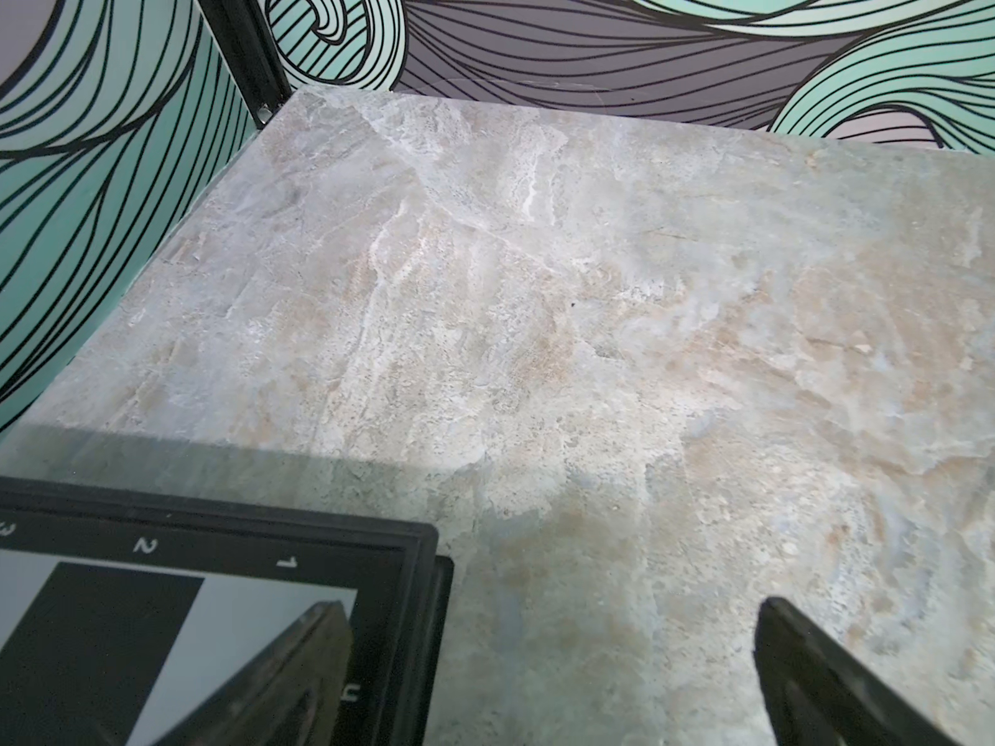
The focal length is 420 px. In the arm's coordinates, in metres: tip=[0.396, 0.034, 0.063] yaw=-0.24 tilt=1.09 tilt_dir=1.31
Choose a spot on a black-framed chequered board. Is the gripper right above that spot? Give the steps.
Black-framed chequered board: pixel (216, 536)
Going straight down, the gripper lands at: (539, 644)
Error right in the picture ≈ -0.090 m
Error up in the picture ≈ 0.020 m
Picture right, in the arm's axes = (cos(yaw), sin(yaw)) = (cos(-0.24), sin(-0.24)) = (0.971, -0.238)
Picture up, in the arm's axes = (-sin(yaw), cos(yaw)) = (0.238, 0.971)
Move = error right × picture right + error up × picture up = -0.090 × (0.971, -0.238) + 0.020 × (0.238, 0.971) = (-0.083, 0.041) m
New position = tip + move = (0.396, 0.034) + (-0.083, 0.041) = (0.313, 0.075) m
Distance to move = √((-0.083)² + 0.041²) = 0.093 m
Lined up (within 0.02 m)? 0.093 ≥ 0.02, so no
